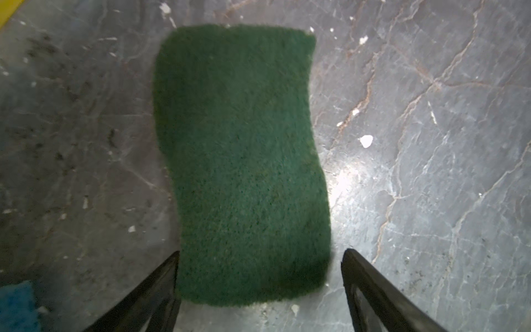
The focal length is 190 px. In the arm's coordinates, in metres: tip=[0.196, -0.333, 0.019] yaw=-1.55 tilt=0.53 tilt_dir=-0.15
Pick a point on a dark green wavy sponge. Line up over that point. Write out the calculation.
Dark green wavy sponge: pixel (233, 126)
Spot straight below the gripper: (264, 259)
Error right in the picture ~ -0.017 m
Error up in the picture ~ 0.067 m
Picture right, in the arm's axes = (cos(yaw), sin(yaw)) = (cos(-1.55), sin(-1.55)) = (0.021, -1.000)
Picture up, in the arm's axes = (-sin(yaw), cos(yaw)) = (1.000, 0.021)
Move = error right * picture right + error up * picture up = -0.017 * (0.021, -1.000) + 0.067 * (1.000, 0.021) = (0.067, 0.018) m
Goal = tip + move = (0.196, -0.333) + (0.067, 0.018) = (0.263, -0.315) m
Distance to move = sqrt(0.067**2 + 0.018**2) = 0.069 m
Lined up before the move (within 0.02 m)? 0.069 >= 0.02, so no
